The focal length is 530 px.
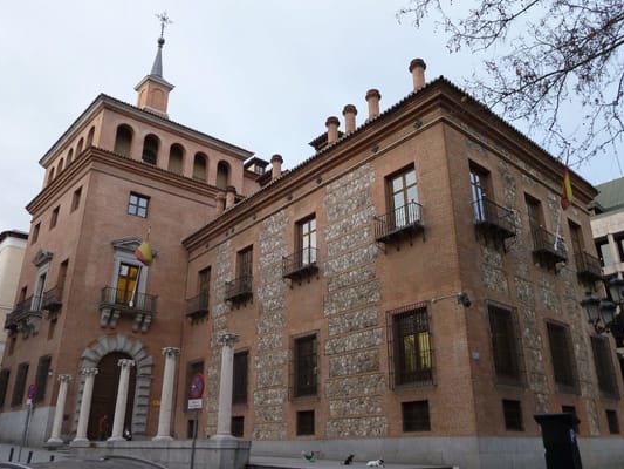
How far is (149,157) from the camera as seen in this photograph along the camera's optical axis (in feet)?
87.0

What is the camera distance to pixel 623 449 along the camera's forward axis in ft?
51.9

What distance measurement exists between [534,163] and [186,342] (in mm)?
15744

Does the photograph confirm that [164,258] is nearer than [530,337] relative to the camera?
No

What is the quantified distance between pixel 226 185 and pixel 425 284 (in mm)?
17265

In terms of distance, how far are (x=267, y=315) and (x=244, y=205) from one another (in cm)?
497

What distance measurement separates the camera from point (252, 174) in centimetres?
3193

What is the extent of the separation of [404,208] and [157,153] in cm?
1555

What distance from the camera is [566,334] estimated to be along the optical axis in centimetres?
1562

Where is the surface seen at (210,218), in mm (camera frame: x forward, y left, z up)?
(26908, 5162, 801)

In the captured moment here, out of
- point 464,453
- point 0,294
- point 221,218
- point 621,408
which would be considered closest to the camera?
point 464,453

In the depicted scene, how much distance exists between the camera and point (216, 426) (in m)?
19.3

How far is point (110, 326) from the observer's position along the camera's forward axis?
21.9 m

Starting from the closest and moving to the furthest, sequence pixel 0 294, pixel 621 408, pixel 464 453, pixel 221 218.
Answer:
pixel 464 453, pixel 621 408, pixel 221 218, pixel 0 294

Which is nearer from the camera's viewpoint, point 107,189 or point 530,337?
point 530,337

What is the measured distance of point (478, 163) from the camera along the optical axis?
1489 centimetres

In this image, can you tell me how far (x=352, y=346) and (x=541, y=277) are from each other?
19.4ft

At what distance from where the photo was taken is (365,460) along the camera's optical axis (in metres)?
13.4

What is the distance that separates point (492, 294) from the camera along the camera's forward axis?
1344cm

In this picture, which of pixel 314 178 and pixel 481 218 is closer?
pixel 481 218

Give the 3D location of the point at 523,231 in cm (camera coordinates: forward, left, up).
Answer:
(1571, -622, 9)

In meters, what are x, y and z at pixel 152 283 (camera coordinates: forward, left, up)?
(23.60, 7.09, -2.16)

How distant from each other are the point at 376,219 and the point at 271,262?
5596mm
